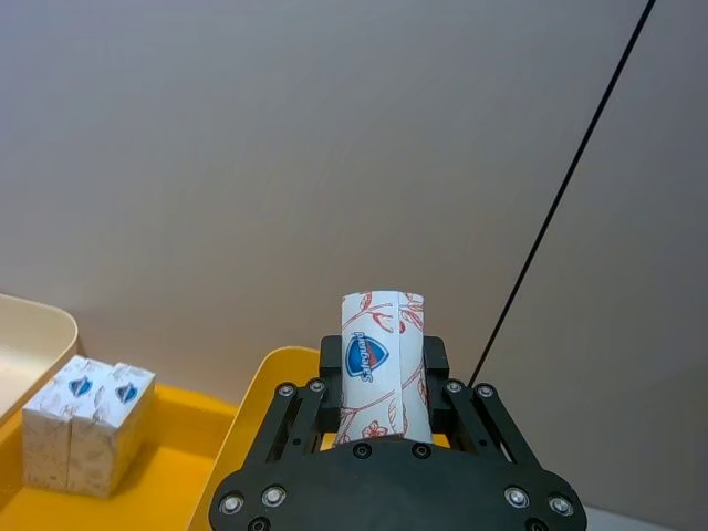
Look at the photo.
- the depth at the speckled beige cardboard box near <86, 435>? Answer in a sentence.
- Along the camera's viewing axis, the speckled beige cardboard box near <86, 435> is 12.9 inches out.
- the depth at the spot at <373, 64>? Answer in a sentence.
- Along the camera's viewing axis, the spot at <373, 64> is 11.7 inches out.
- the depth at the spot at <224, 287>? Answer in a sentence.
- Along the camera's viewing axis, the spot at <224, 287> is 15.9 inches out.
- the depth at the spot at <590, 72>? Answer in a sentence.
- Along the camera's viewing axis, the spot at <590, 72> is 11.1 inches out.
